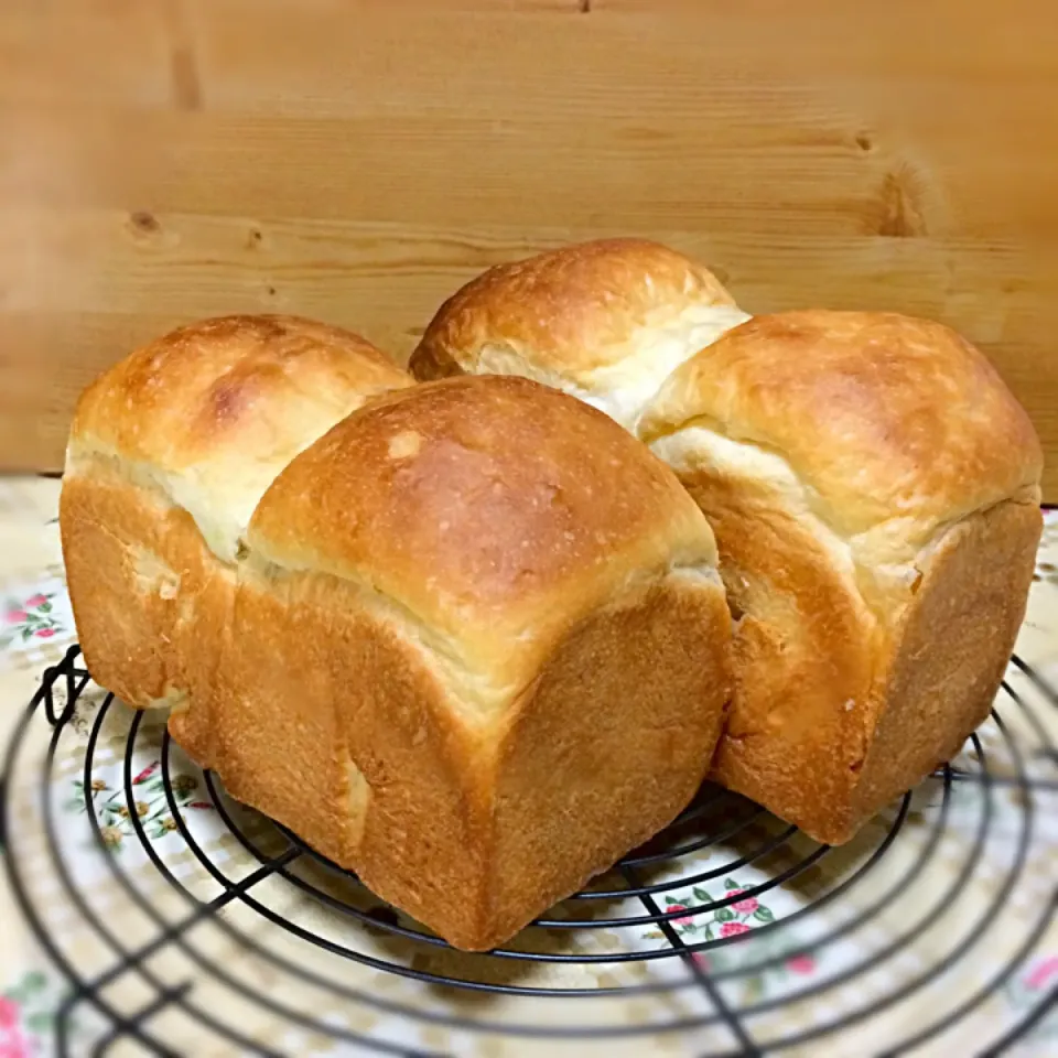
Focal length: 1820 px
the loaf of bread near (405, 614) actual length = 170 mm
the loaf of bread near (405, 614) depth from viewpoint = 412 mm
